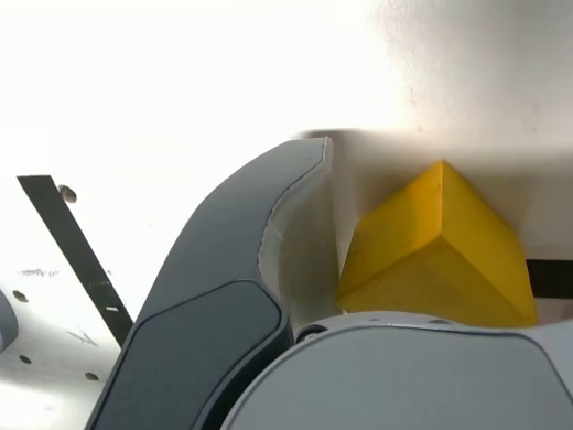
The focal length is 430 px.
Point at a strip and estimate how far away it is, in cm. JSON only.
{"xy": [41, 190], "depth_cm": 19.1}
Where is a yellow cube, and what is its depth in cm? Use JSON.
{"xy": [435, 254], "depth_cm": 11.0}
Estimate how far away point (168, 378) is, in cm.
6.2
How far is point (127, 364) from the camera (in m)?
0.065
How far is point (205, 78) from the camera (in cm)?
14.3
